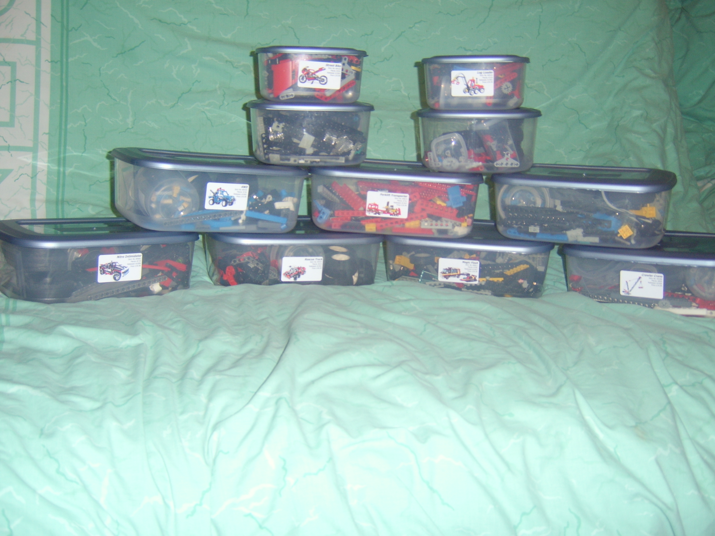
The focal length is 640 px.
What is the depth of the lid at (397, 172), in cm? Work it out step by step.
Edge pixels: (311, 167), (483, 178)
Real size: about 28.0 cm
Size in pixels = sqrt((483 - 311)^2 + (178 - 167)^2) = 172 px
Distance = focal length * real size / size in pixels = 640 * 28.0 / 172 = 104.2 cm
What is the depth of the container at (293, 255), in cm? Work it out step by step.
Edge pixels: (206, 250), (379, 250)
Real size: about 28.6 cm
Size in pixels = 379 - 206 = 173 px
Distance = focal length * real size / size in pixels = 640 * 28.6 / 173 = 105.8 cm
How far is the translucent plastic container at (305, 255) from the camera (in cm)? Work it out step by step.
Edge pixels: (206, 251), (378, 251)
Real size: about 28.5 cm
Size in pixels = 378 - 206 = 172 px
Distance = focal length * real size / size in pixels = 640 * 28.5 / 172 = 106.0 cm
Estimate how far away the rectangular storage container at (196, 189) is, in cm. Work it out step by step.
Edge pixels: (113, 186), (299, 200)
Real size: about 28.7 cm
Size in pixels = sqrt((299 - 113)^2 + (200 - 186)^2) = 187 px
Distance = focal length * real size / size in pixels = 640 * 28.7 / 187 = 98.2 cm
